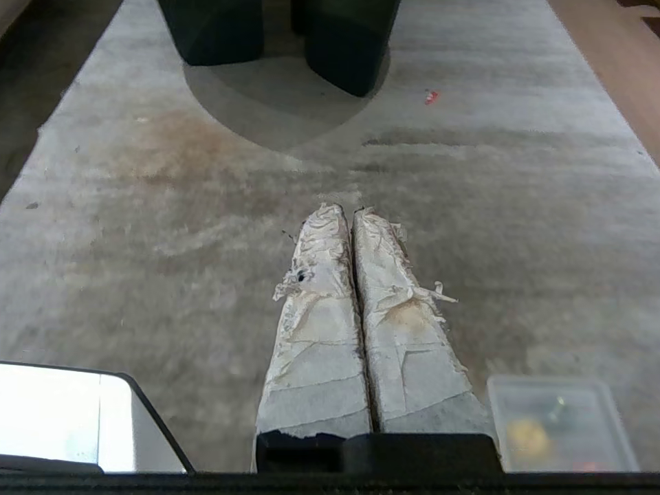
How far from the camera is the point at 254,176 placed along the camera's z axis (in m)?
0.994

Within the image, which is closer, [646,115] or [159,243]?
[159,243]

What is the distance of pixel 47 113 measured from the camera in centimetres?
109.8

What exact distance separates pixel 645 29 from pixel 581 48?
0.305m

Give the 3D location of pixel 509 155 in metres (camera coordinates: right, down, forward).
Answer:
(0.432, -0.223, 1.086)

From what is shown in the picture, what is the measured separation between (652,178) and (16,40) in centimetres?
180.3

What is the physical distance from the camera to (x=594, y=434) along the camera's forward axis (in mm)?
639

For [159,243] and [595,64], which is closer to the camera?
[159,243]

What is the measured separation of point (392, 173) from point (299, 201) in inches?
9.10

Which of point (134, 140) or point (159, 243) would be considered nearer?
point (159, 243)

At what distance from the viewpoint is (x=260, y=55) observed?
4.201ft

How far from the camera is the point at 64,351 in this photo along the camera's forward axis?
72.6 centimetres

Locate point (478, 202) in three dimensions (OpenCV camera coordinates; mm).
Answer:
(323, -99, 982)

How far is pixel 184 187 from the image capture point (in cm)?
96.4

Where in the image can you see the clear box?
(559, 426)

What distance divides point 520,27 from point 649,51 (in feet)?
1.336

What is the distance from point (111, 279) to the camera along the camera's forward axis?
2.675 ft

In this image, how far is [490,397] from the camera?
656 millimetres
